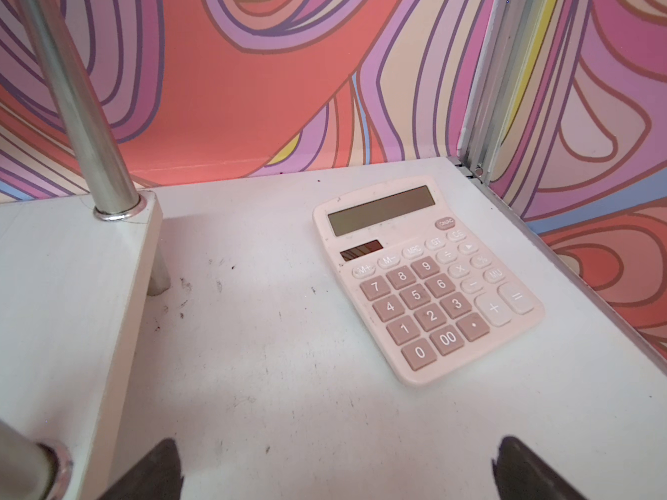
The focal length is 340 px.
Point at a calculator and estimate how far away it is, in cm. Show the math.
Pixel: (443, 305)
Opposite edges: (375, 184), (479, 357)
Span in the image = sqrt((479 - 375)^2 + (357 - 184)^2) = 202 px
Actual span: about 15.2 cm
Depth = focal length * actual span / span in the image = 340 * 15.2 / 202 = 25.6 cm
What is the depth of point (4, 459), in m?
0.10
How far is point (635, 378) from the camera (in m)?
0.21
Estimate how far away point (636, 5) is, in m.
0.26
